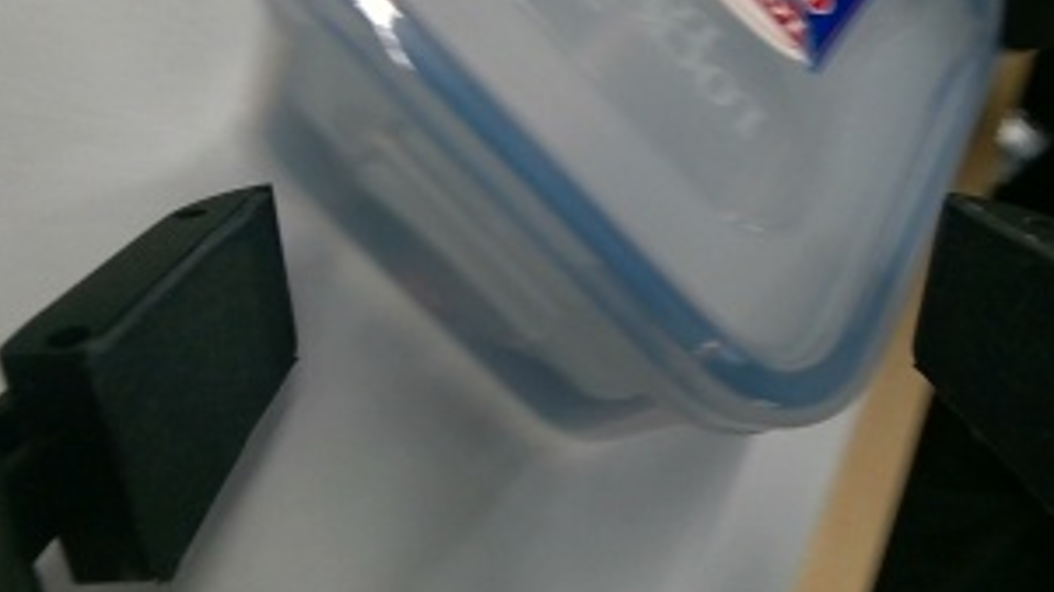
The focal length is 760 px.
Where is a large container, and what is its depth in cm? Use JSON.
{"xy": [642, 26], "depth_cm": 9.3}
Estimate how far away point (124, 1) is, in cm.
11.7
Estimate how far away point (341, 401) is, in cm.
11.0
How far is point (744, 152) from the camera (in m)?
0.094
